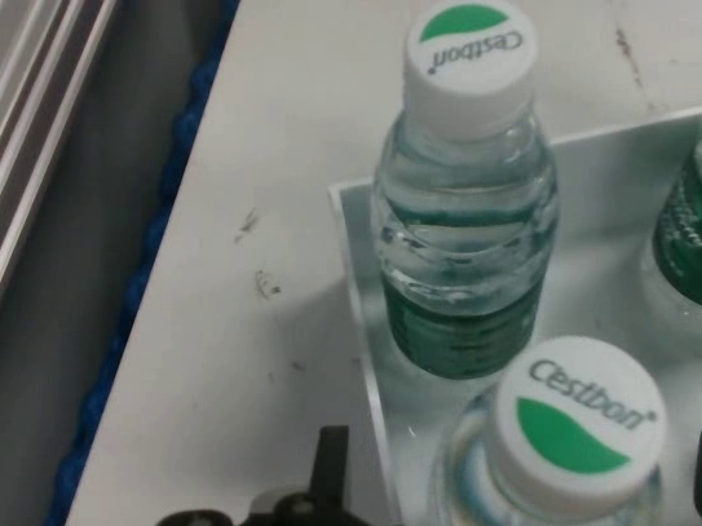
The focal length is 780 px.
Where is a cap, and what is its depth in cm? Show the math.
Location: (471, 52)
Opposite edges: (405, 70), (530, 70)
Size in the image = 530 − 405 = 125 px
True size ≈ 2.9 cm
Depth = focal length × true size / size in the image = 780 × 2.9 / 125 = 18.1 cm
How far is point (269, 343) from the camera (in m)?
0.367
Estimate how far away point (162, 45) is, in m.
0.693
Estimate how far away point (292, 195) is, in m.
0.401
